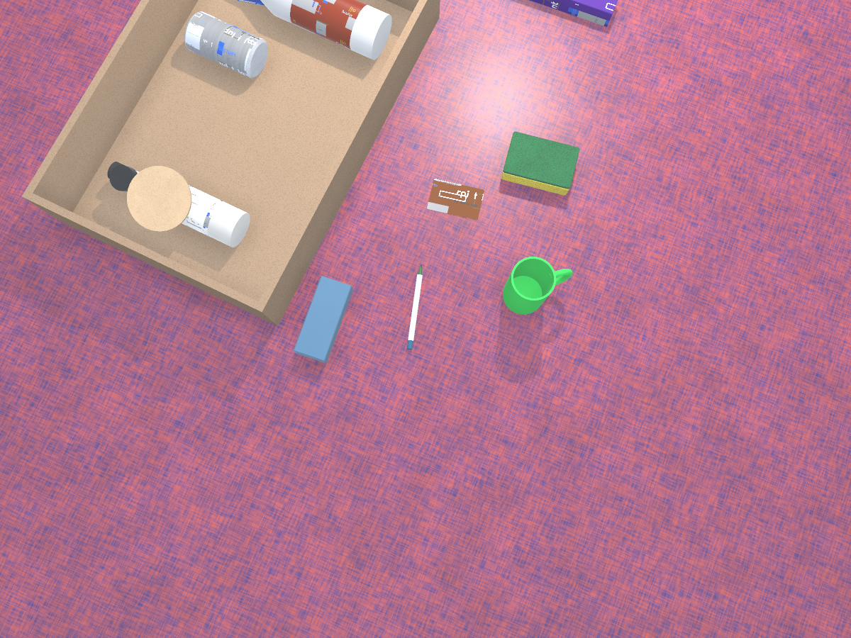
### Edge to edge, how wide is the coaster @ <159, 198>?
10.0 centimeters

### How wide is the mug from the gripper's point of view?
9.6 centimeters

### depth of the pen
117.8 centimeters

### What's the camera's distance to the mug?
119.2 centimeters

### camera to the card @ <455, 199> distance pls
122.0 centimeters

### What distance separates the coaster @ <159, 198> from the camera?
114.7 centimeters

